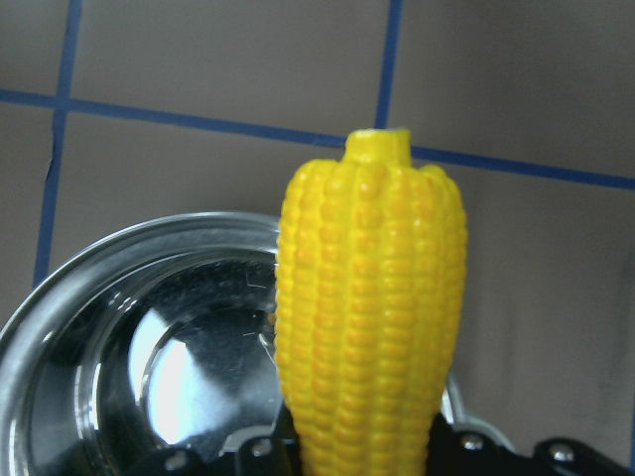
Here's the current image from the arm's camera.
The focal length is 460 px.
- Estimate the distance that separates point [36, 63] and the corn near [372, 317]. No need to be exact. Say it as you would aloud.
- Thirty-six centimetres
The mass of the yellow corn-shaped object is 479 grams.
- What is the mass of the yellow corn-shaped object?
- Its mass is 479 grams.
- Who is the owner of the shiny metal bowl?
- The photo cannot show that.
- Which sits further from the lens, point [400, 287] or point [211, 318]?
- Point [211, 318]
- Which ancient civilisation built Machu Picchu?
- The Inca civilisation.
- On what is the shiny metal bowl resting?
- The bowl is resting on a tiled surface with blue lines.
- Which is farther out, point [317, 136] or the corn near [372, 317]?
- Point [317, 136]
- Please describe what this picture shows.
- A yellow object shaped like an ear of corn appears close to the camera, in front of a shiny metal bowl on a tiled surface with blue lines.
